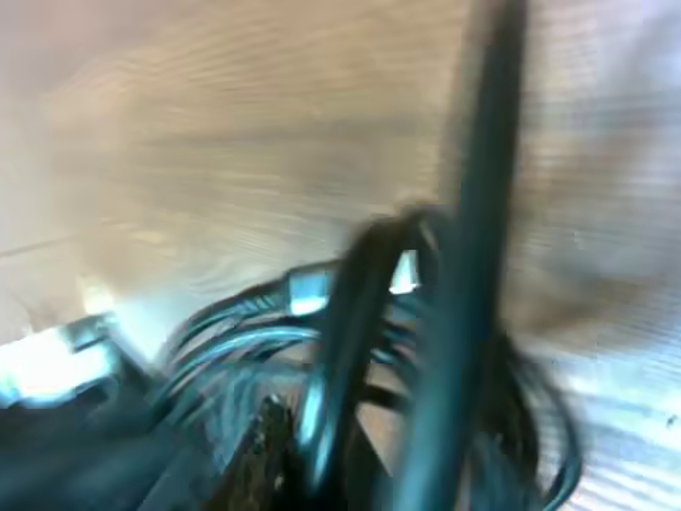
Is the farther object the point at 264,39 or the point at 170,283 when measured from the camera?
the point at 170,283

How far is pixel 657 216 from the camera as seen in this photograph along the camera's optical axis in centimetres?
13.0

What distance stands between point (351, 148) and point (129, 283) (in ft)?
1.582

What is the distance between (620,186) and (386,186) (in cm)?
9.0

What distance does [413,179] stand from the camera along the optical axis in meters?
0.188

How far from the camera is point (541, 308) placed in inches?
6.54

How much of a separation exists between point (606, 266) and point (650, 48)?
62 millimetres

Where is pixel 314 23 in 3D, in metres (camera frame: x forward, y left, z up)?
(0.198, 0.012, 0.101)

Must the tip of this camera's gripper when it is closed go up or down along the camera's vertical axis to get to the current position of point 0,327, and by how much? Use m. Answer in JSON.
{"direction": "down", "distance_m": 0.084}

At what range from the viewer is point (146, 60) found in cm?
33.1

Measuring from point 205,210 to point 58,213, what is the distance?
0.577 metres

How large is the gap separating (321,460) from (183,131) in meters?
0.303

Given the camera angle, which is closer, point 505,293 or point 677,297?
point 677,297

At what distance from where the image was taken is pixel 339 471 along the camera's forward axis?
0.064 meters

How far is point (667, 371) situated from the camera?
14.3 centimetres

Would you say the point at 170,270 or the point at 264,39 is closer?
the point at 264,39

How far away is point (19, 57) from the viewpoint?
625mm

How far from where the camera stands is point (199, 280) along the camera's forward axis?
1.310 feet

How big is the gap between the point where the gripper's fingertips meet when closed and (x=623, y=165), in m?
0.109

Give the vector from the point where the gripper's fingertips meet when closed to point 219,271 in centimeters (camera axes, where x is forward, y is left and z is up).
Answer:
(26.6, 9.2, 2.2)

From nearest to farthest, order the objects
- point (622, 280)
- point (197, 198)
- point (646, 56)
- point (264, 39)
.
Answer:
point (646, 56), point (622, 280), point (264, 39), point (197, 198)

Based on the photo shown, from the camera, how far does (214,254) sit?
0.356 m

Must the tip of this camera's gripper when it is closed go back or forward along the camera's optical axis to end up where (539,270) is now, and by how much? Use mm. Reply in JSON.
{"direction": "forward", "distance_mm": 67}

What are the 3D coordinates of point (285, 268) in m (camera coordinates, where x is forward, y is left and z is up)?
(0.285, 0.034, -0.008)

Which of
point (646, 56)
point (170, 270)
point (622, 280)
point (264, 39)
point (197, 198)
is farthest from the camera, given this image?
point (170, 270)

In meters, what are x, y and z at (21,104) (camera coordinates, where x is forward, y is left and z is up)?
(0.719, 0.518, 0.246)

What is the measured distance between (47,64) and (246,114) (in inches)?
17.10
